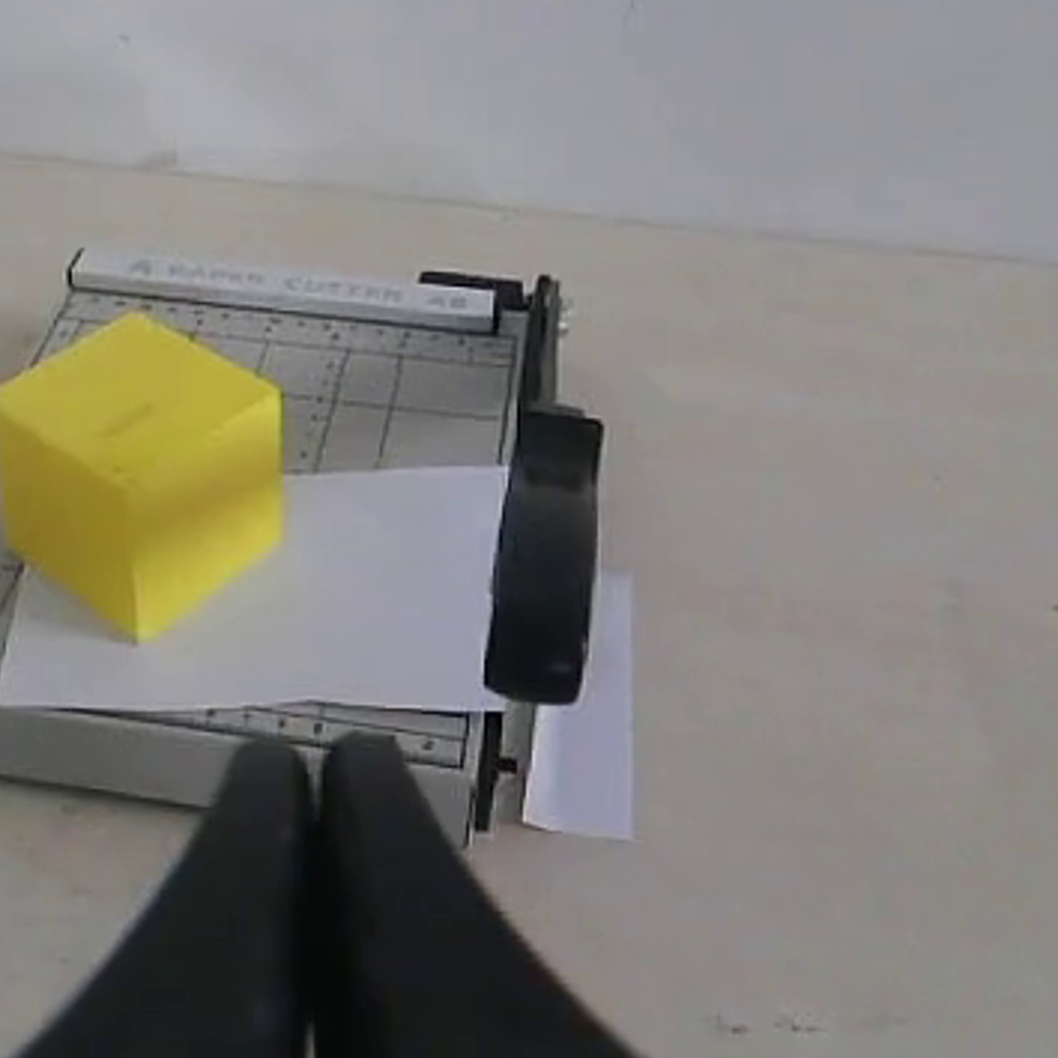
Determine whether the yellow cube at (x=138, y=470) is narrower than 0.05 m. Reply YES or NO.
NO
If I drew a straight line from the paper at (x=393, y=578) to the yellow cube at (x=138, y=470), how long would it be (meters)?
About 0.094 m
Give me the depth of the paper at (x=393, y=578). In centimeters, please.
About 44.5 cm
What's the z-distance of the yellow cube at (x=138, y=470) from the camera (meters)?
About 0.394 m
